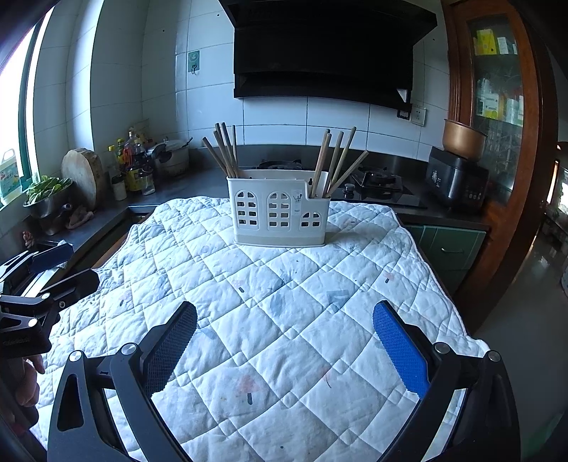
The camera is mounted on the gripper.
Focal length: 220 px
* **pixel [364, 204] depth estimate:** 64.9cm.
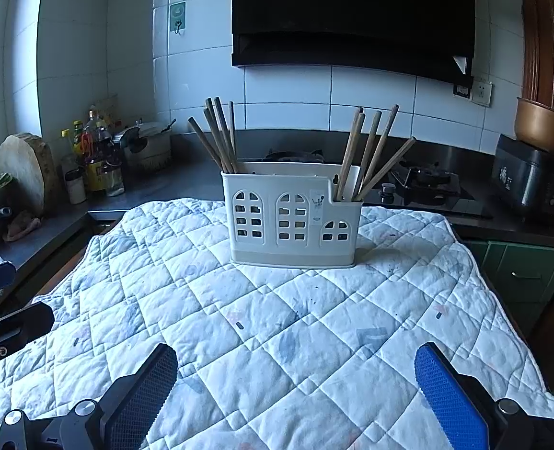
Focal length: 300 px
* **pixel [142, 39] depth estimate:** 99.9cm.
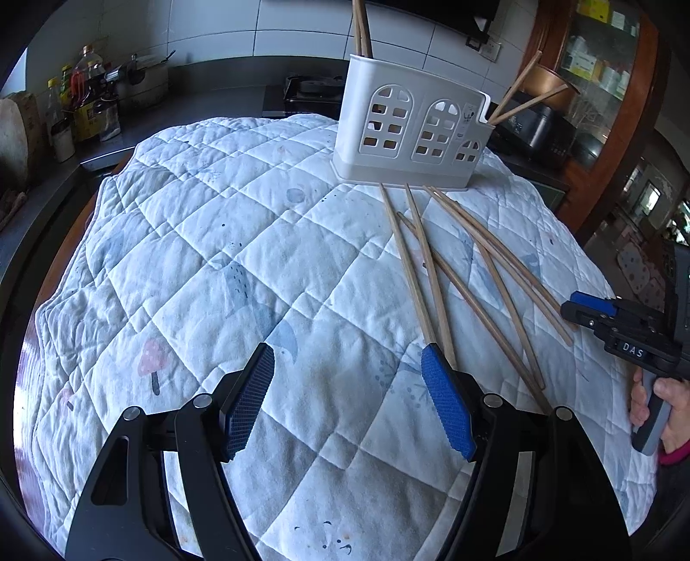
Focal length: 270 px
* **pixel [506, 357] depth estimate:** 17.2cm.
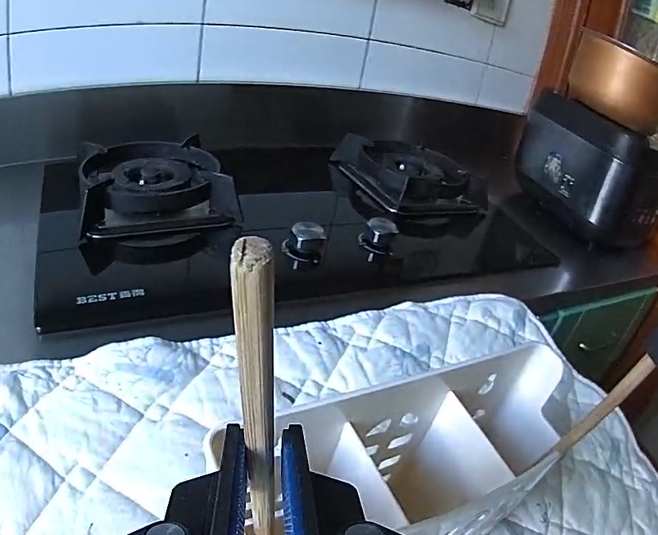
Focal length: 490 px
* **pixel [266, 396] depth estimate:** 9.8cm.
